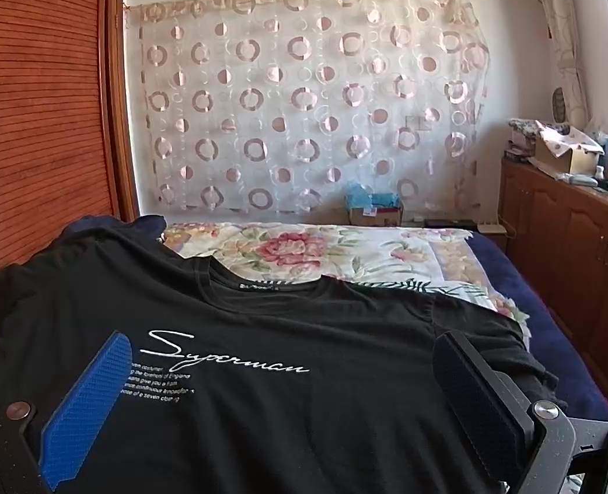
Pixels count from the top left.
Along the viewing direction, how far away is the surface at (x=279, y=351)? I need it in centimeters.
About 38.8 cm.
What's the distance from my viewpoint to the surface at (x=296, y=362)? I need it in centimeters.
About 36.8 cm.
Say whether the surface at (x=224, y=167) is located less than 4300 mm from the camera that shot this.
Yes.
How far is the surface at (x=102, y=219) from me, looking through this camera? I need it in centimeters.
About 55.5 cm.
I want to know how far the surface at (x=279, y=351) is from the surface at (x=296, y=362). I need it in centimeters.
About 2.8 cm.
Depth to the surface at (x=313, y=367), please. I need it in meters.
About 0.359 m.
